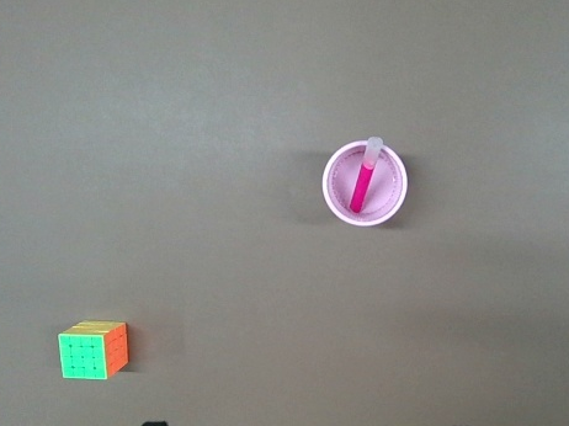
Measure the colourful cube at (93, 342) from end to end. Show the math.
True span ≈ 8.0 cm
Edges: (93, 320), (93, 379)
Apparent span = 379 − 320 = 59 px
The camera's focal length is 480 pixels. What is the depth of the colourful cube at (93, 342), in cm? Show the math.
Distance from the camera = focal length × true span / apparent span = 480 × 8.0 / 59 = 65.1 cm
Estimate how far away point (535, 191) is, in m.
0.593
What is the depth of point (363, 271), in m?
0.623
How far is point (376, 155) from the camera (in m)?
0.495
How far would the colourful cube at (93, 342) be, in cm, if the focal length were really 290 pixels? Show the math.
Distance from the camera = focal length × true span / apparent span = 290 × 8.0 / 59 = 39.3 cm
